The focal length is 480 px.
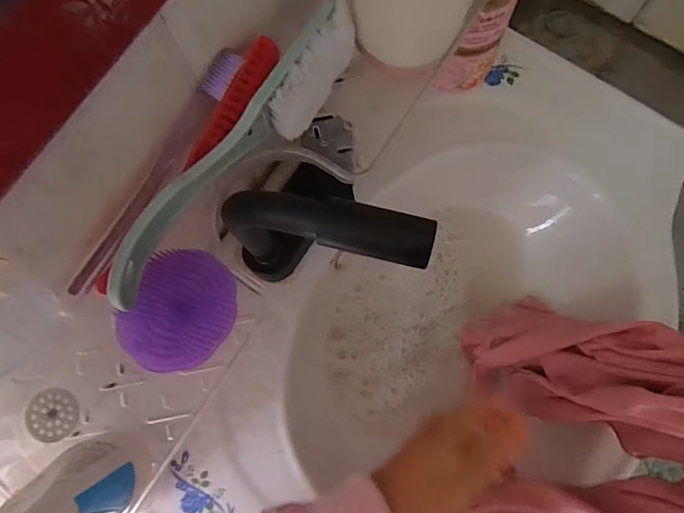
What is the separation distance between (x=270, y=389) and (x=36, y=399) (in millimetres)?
186

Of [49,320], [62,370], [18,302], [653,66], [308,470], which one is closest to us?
[18,302]

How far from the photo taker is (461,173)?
52.9 centimetres

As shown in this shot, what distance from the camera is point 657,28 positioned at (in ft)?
4.22

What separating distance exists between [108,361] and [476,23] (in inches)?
15.50

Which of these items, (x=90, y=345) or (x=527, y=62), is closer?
(x=90, y=345)

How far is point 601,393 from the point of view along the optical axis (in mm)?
320

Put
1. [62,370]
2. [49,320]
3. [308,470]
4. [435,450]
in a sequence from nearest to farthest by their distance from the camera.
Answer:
[49,320] < [62,370] < [435,450] < [308,470]

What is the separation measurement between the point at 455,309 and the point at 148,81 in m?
0.39

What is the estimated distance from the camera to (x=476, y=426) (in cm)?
38.6

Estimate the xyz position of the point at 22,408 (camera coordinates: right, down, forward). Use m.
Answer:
(-0.207, 0.098, 0.309)

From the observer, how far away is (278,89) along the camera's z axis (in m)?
0.29

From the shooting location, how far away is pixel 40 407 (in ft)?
1.00

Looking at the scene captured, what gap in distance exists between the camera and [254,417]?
0.44 meters

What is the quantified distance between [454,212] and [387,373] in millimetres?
195

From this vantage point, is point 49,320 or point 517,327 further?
point 517,327

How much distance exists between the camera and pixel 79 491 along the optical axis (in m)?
0.21

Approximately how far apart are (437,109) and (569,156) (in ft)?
0.49

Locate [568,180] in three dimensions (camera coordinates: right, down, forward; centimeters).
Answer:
(24.4, -8.2, 51.3)

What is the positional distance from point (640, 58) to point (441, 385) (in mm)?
1314

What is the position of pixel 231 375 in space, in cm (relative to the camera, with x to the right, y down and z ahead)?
(-10.1, 10.9, 43.6)

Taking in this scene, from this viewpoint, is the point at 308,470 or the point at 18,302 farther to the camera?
the point at 308,470

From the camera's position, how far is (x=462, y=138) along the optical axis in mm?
517
